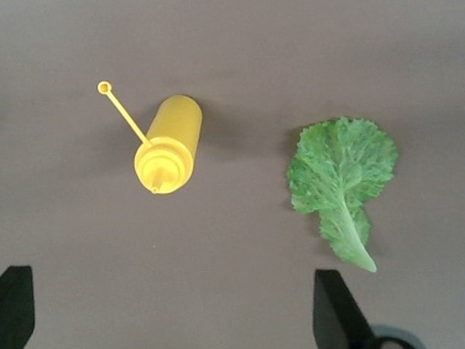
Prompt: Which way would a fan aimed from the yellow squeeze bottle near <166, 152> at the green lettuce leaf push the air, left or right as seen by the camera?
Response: Right

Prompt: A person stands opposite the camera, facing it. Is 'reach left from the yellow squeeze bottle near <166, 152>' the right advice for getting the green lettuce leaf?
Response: Yes

